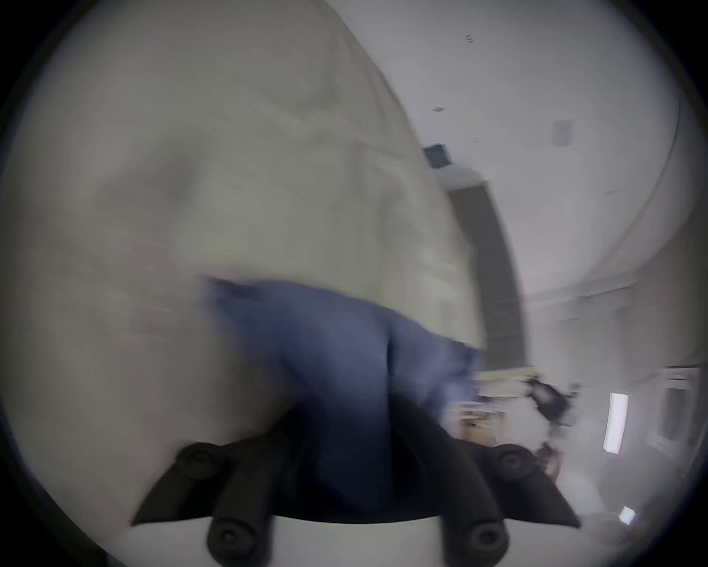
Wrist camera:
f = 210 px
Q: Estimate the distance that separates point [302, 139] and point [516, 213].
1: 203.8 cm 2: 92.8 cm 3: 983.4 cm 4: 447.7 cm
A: 1
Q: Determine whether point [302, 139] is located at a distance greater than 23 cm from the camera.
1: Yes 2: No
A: 2
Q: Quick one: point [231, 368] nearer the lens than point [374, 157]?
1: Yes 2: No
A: 1
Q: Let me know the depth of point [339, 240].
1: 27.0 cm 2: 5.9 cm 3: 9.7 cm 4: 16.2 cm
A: 4
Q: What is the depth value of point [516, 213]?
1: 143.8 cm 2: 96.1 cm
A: 1
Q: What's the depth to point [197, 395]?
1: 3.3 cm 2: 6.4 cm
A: 2
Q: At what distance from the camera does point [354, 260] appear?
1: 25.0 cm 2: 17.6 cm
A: 2
